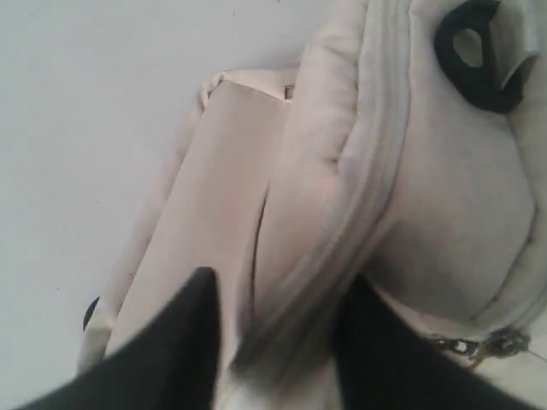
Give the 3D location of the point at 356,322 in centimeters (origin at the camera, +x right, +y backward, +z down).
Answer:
(1.8, -9.2, 3.0)

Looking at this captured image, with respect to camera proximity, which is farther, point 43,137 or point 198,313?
point 43,137

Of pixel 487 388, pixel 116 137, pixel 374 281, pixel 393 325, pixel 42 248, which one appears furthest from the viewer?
pixel 116 137

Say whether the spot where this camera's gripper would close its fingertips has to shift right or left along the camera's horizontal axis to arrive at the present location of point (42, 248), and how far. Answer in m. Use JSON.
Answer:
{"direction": "left", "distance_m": 0.141}

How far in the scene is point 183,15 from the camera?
34.3cm

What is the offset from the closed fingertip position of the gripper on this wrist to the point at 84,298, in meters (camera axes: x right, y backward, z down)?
(-0.114, -0.134, 0.035)

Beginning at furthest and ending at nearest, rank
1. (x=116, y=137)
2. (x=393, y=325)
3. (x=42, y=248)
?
(x=116, y=137), (x=42, y=248), (x=393, y=325)

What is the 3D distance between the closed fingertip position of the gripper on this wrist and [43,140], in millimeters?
232

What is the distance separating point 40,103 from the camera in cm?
29.1

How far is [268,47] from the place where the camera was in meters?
0.361

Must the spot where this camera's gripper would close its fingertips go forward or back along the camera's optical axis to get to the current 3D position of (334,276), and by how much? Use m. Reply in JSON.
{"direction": "back", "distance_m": 0.025}

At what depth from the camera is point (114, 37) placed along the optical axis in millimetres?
322

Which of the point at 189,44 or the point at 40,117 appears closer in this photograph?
the point at 40,117

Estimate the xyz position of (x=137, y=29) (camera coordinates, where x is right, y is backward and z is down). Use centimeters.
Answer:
(-10.4, -32.6, -12.1)

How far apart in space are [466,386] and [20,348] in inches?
9.69

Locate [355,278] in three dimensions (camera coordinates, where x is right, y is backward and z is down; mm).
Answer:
(20, -104, 23)

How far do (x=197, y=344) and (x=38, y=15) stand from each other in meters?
0.316

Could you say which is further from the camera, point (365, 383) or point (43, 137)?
point (43, 137)

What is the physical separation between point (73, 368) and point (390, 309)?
21.4cm

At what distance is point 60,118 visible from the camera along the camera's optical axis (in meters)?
0.290

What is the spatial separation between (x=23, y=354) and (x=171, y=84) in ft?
0.654

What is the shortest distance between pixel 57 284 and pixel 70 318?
21 millimetres

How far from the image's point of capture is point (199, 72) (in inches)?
12.97

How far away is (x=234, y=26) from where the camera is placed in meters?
0.356

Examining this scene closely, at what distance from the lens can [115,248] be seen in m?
0.268

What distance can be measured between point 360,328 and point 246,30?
317 millimetres

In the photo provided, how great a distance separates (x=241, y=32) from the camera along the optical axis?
1.171 feet
